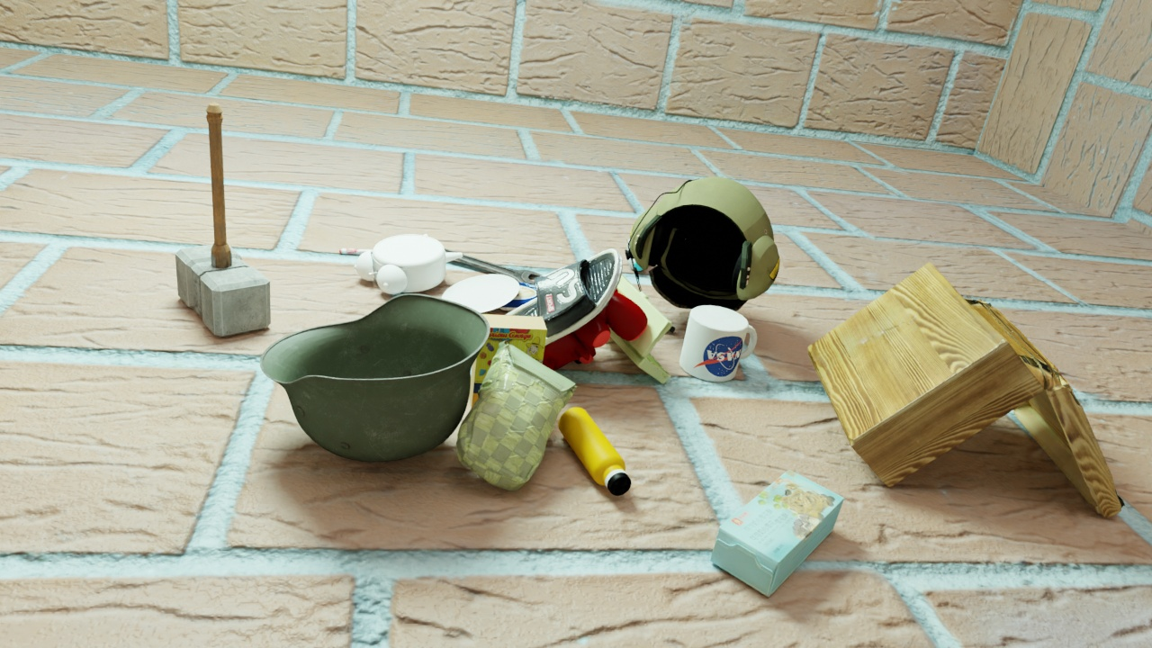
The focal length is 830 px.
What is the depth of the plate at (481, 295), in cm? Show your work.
Edge pixels: (442, 299), (516, 281)
Physical size parallel to the image plane: about 12.9 cm
Apparent size = sqrt((516 - 442)^2 + (299 - 281)^2) = 76 px
Depth = focal length * physical size / apparent size = 830 * 12.9 / 76 = 140.9 cm
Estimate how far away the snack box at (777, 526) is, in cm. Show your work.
Edge pixels: (818, 483), (732, 575)
Physical size parallel to the image plane: about 14.2 cm
Apparent size = sqrt((818 - 732)^2 + (575 - 483)^2) = 126 px
Depth = focal length * physical size / apparent size = 830 * 14.2 / 126 = 93.5 cm
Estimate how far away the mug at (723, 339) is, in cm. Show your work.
Edge pixels: (682, 342), (757, 342)
Physical size parallel to the image plane: about 11.9 cm
Apparent size = 757 - 682 = 75 px
Depth = focal length * physical size / apparent size = 830 * 11.9 / 75 = 131.7 cm
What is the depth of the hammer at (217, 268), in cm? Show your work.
Edge pixels: (207, 108), (268, 328)
Physical size parallel to the image plane: about 32.8 cm
Apparent size = sqrt((268 - 207)^2 + (328 - 108)^2) = 228 px
Depth = focal length * physical size / apparent size = 830 * 32.8 / 228 = 119.4 cm
